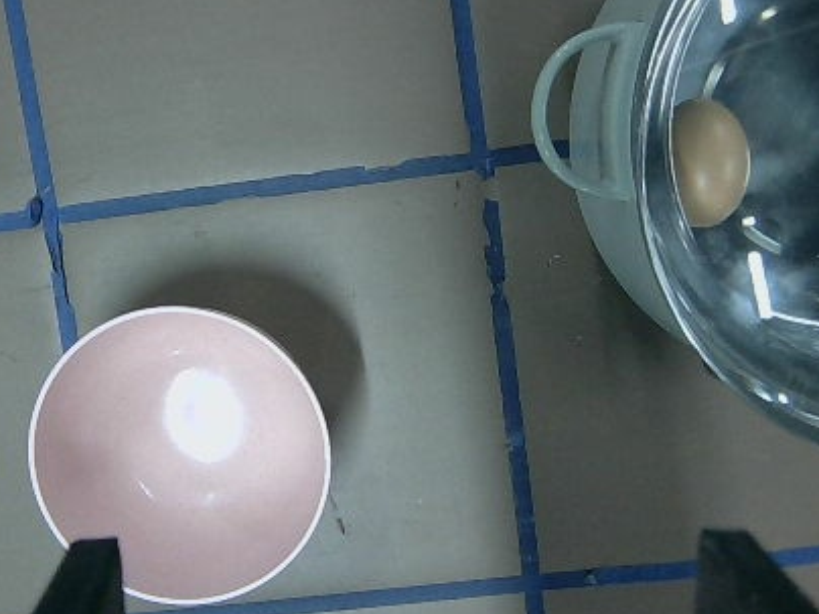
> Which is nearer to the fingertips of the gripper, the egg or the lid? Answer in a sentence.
The egg is nearest.
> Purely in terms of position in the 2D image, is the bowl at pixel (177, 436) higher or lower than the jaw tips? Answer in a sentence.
The bowl at pixel (177, 436) is higher in the 2D image.
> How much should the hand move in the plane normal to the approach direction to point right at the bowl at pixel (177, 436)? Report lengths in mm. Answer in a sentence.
It's 100 millimetres to the left and 102 millimetres down.
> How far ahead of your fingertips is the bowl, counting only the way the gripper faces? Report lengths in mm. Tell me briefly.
Something like 351 millimetres.
